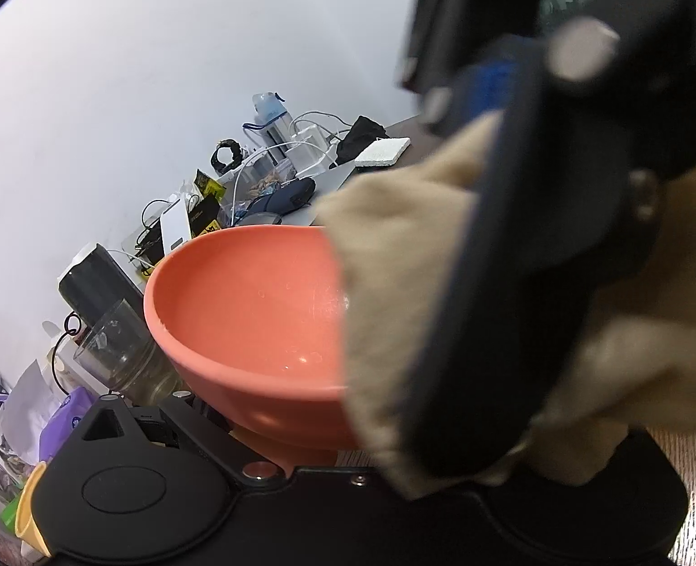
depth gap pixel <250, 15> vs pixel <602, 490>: 81.6 cm
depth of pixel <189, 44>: 67.4 cm
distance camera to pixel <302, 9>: 109.3 cm
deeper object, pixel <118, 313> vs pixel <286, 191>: pixel <286, 191>
